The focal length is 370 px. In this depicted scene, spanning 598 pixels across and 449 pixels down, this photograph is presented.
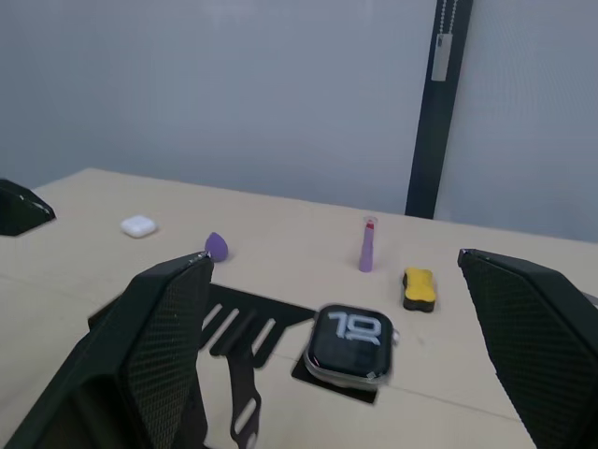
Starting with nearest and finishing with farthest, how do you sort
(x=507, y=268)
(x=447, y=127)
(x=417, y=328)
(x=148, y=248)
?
(x=507, y=268) → (x=417, y=328) → (x=148, y=248) → (x=447, y=127)

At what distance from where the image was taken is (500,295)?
84 mm

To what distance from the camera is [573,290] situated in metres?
0.071

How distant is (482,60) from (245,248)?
0.538 meters

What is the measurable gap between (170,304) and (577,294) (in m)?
0.079

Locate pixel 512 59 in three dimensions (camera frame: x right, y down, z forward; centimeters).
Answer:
(37.4, -29.1, 64.3)

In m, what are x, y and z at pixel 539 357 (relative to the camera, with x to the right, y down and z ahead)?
(0.046, 0.026, 0.071)

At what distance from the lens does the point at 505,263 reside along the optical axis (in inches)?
3.35

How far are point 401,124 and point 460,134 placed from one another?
0.117 metres

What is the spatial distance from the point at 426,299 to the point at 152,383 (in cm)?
40.5

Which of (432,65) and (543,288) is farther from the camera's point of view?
(432,65)

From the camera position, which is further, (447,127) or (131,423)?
(447,127)

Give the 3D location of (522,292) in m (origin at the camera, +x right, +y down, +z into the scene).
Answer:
(0.046, 0.014, 0.076)

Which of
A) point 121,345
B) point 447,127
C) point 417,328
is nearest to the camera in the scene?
point 121,345

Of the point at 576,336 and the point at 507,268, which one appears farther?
the point at 507,268

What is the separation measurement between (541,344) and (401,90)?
2.336 ft

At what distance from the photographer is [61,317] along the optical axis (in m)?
0.433

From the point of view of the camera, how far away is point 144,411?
62 mm

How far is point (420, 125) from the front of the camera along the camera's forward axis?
0.720 metres

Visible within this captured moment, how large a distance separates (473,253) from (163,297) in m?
0.078

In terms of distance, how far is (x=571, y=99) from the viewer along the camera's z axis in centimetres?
64.1

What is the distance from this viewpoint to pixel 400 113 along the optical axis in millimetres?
727

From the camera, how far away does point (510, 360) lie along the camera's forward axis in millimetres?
80
